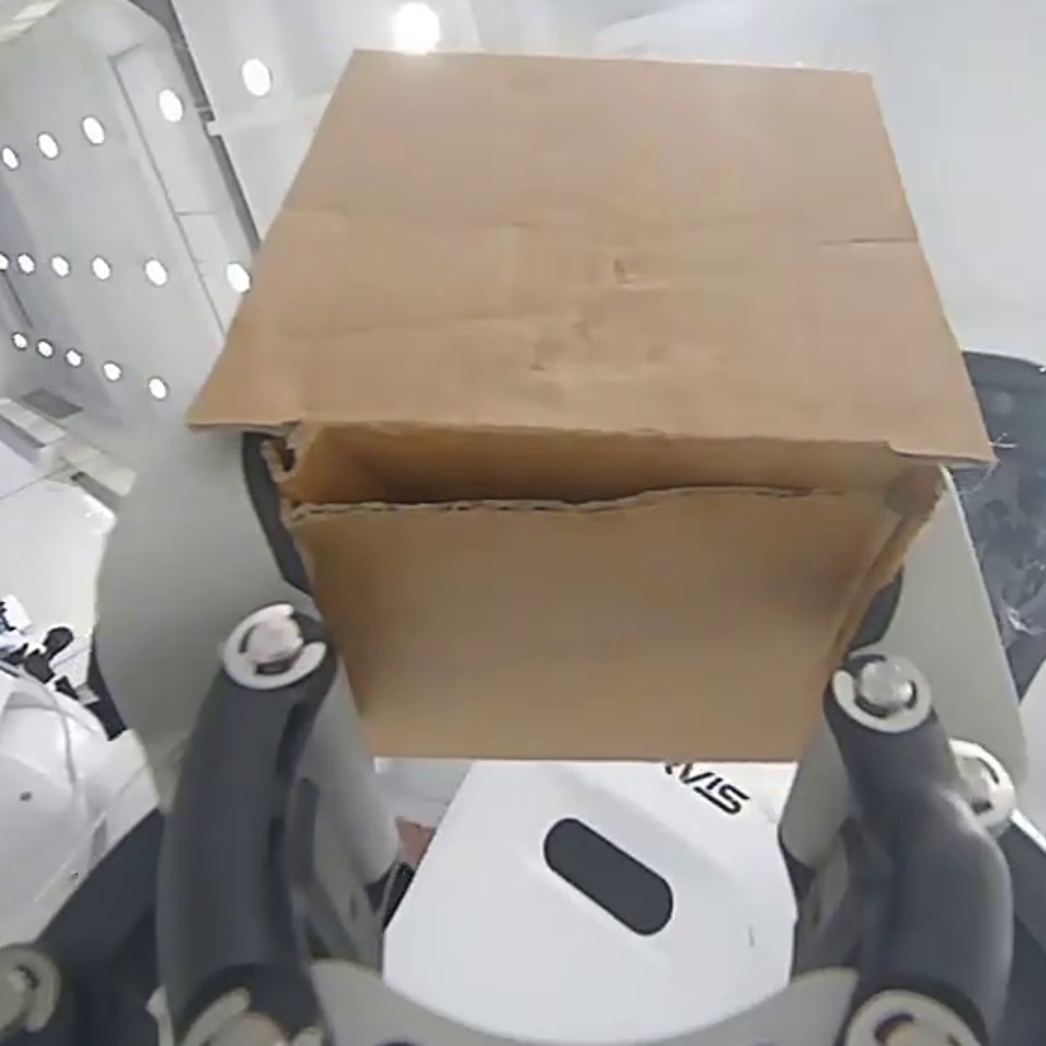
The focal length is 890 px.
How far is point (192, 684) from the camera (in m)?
0.090
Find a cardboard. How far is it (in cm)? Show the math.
Position in the image: (601, 353)
Endpoints: (196, 402), (980, 416)
Apparent span = sqrt((980 - 196)^2 + (416 - 402)^2) = 784 px
True span ≈ 8.5 cm
Distance = focal length * true span / apparent span = 890 * 8.5 / 784 = 9.6 cm
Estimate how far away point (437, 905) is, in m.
0.393
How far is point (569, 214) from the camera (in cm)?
11.0
